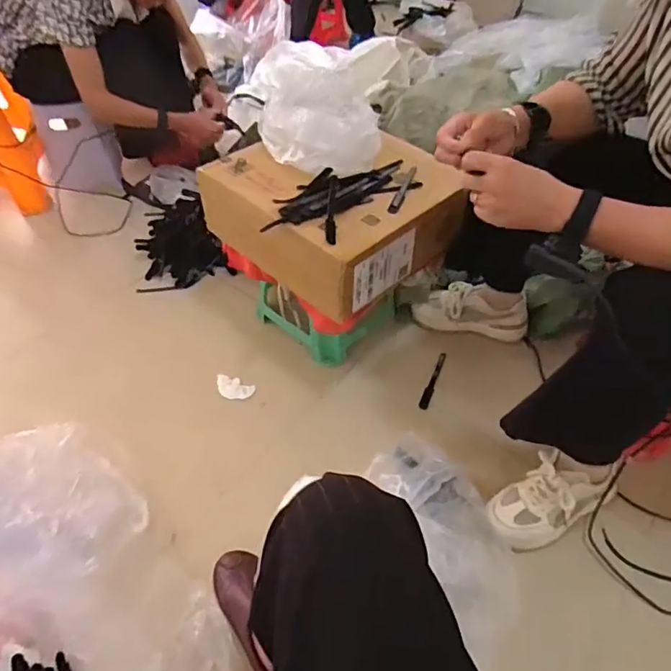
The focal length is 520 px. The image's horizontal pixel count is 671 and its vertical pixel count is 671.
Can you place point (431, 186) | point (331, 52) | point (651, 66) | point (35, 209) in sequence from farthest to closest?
1. point (331, 52)
2. point (35, 209)
3. point (431, 186)
4. point (651, 66)

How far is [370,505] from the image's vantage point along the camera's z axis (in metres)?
0.443

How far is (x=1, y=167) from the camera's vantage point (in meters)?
1.408

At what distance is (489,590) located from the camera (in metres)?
0.790

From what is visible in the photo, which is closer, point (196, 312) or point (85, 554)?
point (85, 554)

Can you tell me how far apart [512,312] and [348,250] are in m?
0.471

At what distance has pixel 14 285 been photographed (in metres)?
1.223

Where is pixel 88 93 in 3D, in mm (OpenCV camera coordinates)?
(-625, -612, 1324)

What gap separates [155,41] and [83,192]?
0.471m

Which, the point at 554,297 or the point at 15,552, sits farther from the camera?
the point at 554,297

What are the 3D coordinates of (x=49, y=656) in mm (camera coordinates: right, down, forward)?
(-406, 456, 742)

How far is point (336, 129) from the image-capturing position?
891mm

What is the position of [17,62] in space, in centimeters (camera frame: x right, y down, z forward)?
(-83.7, -71.9, 137.5)

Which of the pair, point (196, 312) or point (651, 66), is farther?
point (196, 312)

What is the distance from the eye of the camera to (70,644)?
0.732m

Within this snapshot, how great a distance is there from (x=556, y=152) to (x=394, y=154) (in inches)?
14.93

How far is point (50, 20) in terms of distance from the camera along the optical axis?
47.40 inches

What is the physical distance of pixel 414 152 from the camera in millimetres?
1062

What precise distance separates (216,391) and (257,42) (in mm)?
1598

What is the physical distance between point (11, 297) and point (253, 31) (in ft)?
4.571

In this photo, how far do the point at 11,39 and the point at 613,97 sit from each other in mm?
1424

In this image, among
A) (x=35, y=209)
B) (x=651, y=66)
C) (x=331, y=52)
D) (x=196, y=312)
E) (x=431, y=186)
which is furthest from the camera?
(x=331, y=52)

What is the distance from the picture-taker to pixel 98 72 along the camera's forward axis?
1.308 metres
